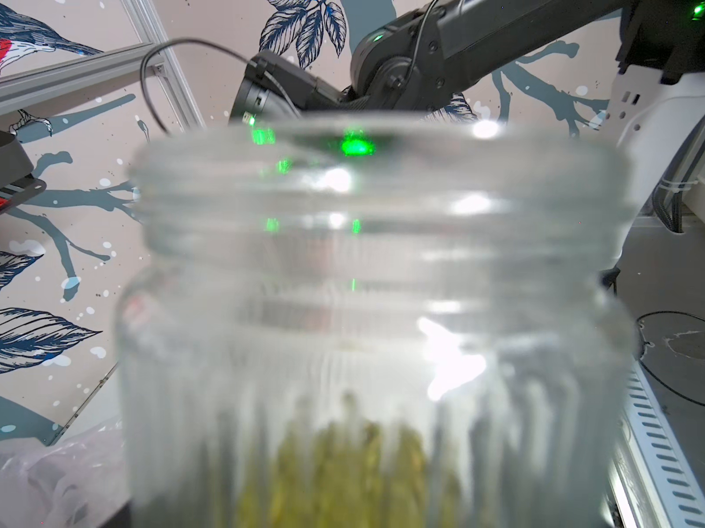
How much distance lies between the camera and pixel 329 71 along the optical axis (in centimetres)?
60.2

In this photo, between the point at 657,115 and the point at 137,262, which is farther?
the point at 137,262

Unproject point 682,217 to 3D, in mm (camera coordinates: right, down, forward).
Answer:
(658, -88, 605)

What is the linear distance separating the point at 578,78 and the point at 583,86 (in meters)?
0.017

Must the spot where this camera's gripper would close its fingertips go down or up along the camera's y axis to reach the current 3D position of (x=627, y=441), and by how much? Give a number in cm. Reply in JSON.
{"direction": "down", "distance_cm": 14.9}

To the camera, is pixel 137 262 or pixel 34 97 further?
pixel 137 262

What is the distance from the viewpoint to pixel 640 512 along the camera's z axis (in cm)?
32.0

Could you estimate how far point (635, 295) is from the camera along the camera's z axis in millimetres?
497

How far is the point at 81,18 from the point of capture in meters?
0.513

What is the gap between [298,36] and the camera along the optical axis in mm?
573

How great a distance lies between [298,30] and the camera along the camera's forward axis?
56.7 cm

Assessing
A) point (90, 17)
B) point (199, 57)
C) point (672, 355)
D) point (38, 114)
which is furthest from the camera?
point (199, 57)

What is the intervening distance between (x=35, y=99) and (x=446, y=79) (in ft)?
1.950

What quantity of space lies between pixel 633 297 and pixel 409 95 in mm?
527

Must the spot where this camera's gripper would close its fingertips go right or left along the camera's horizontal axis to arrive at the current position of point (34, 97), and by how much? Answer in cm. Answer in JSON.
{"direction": "left", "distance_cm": 47.4}

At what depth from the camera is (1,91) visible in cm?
39.3

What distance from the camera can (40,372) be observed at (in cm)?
48.6

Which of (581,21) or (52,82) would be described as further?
(52,82)

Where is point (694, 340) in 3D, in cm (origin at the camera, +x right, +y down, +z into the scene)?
(48.6, 10.1, 43.5)

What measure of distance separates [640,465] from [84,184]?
916 millimetres

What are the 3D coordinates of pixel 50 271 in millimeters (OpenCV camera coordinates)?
(-518, 11, 497)

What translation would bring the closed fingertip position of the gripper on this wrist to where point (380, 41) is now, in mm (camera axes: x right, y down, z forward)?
(22, -199, 115)

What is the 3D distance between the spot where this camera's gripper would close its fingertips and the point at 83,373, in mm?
684

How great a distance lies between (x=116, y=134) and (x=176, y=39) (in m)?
0.230

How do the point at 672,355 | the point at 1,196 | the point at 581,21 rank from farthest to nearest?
the point at 672,355 → the point at 1,196 → the point at 581,21

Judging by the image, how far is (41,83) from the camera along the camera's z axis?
0.434 m

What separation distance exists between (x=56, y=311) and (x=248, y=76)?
22.22 inches
